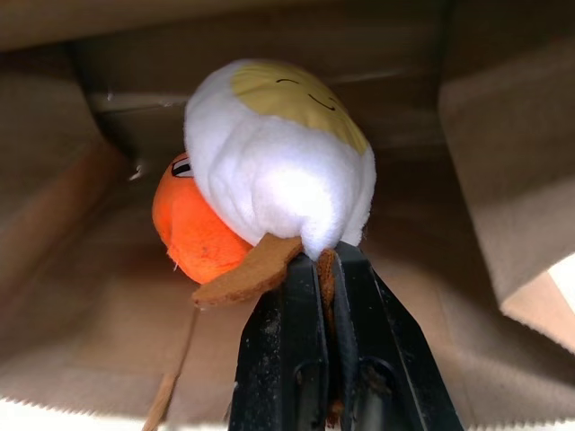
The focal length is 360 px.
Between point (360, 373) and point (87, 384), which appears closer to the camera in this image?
point (360, 373)

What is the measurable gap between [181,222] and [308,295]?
0.266 ft

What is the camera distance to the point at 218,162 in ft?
0.355

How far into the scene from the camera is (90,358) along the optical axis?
128mm

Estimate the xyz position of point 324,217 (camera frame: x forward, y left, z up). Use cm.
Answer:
(8.7, -1.0, -0.1)

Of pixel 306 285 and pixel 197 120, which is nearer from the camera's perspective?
pixel 306 285

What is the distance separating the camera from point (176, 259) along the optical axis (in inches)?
5.39

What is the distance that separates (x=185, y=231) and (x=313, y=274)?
2.92 inches

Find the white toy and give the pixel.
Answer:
(278, 162)

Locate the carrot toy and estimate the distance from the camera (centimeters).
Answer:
(193, 238), 13.4 centimeters

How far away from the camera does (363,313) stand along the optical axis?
0.066 m

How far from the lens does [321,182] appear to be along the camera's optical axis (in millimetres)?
89

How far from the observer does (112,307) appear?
0.144 m

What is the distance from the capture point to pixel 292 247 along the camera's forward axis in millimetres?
85

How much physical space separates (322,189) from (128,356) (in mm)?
96

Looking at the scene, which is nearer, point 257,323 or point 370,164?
point 257,323

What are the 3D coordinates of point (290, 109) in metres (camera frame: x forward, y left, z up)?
(0.104, -0.002, 0.031)

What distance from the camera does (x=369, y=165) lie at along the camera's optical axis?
0.374 feet

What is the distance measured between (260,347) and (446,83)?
0.152 meters
